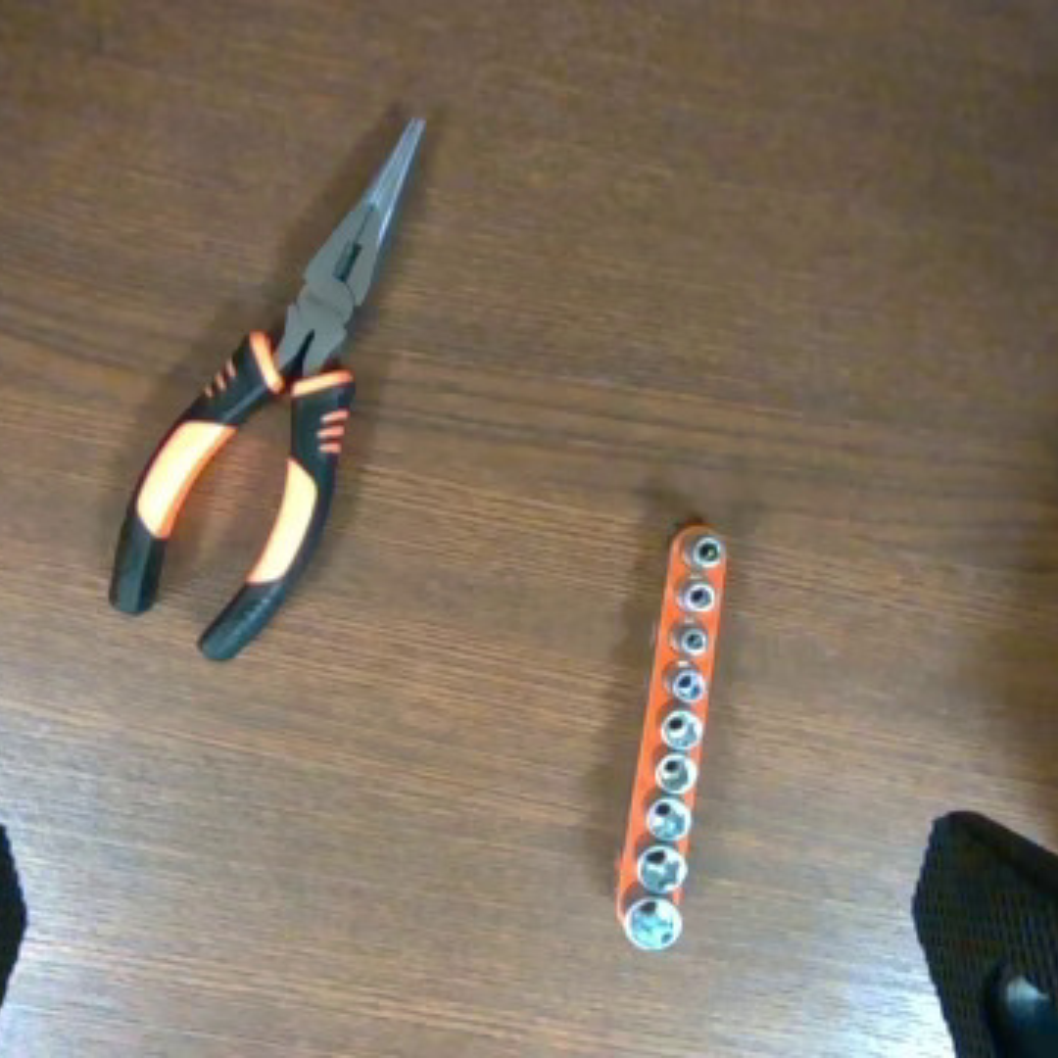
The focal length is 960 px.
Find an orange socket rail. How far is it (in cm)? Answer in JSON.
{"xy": [653, 865], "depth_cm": 27.4}
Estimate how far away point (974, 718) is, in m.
0.285
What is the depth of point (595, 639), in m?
0.287
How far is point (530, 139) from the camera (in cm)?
28.3
